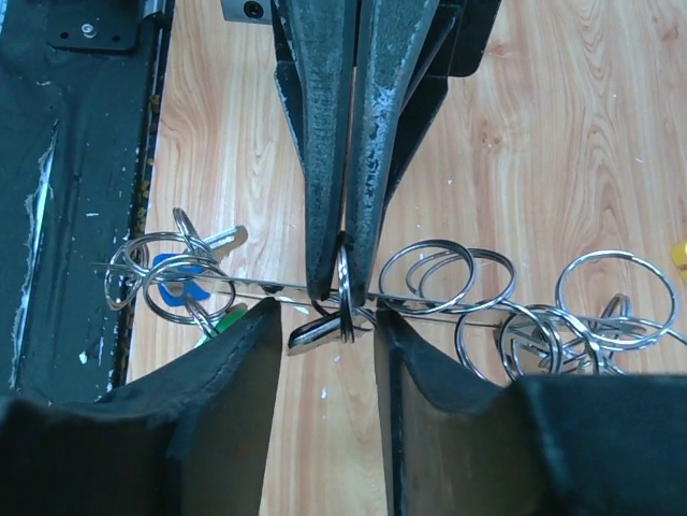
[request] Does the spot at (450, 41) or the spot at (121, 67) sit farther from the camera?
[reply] The spot at (121, 67)
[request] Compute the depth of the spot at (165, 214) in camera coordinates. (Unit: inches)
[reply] 13.8 inches
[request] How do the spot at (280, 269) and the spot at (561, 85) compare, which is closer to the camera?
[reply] The spot at (280, 269)
